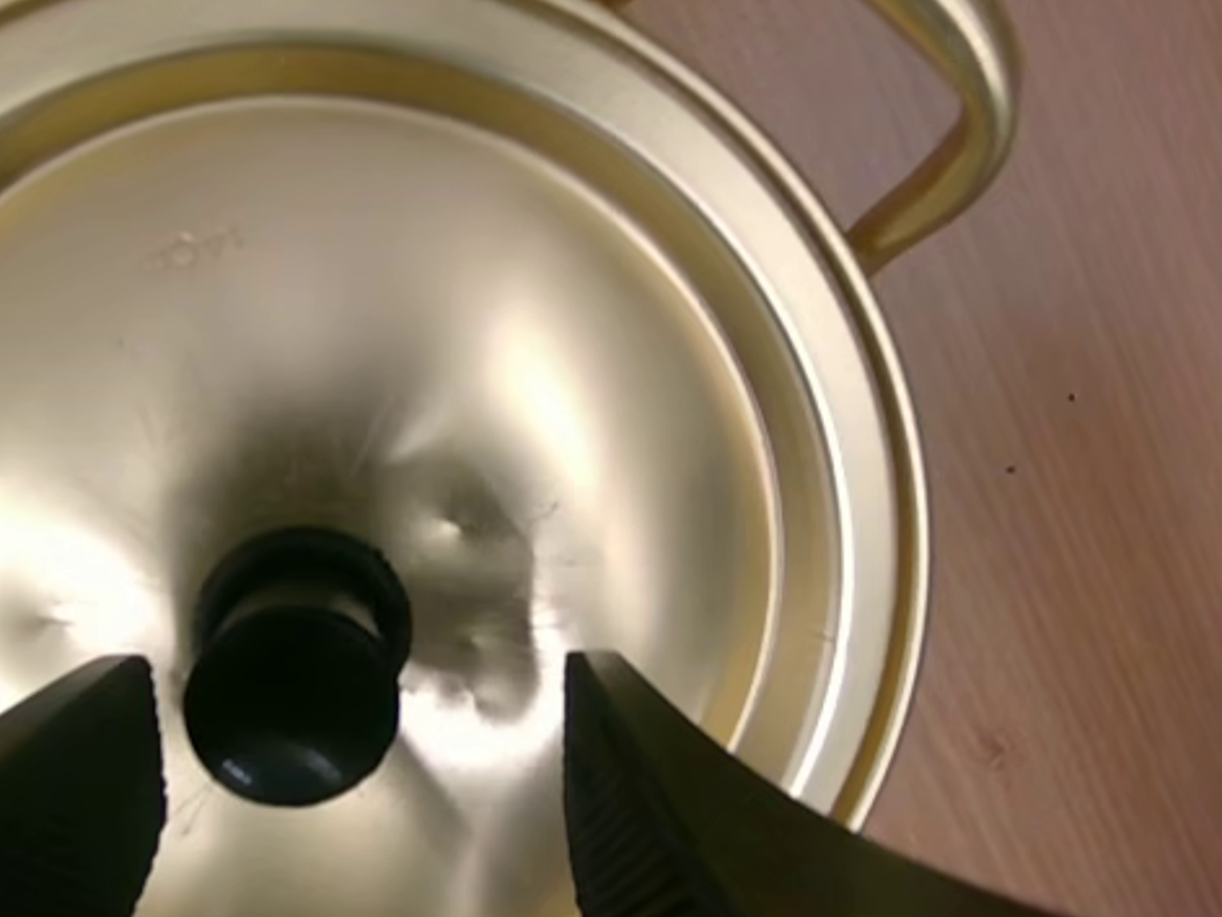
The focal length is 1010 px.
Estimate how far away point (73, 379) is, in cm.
13.0
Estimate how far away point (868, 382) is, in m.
0.136
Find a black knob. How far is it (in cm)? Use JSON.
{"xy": [299, 672], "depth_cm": 10.7}
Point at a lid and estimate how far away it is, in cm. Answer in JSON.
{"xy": [402, 309], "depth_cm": 13.3}
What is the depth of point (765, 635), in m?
0.148
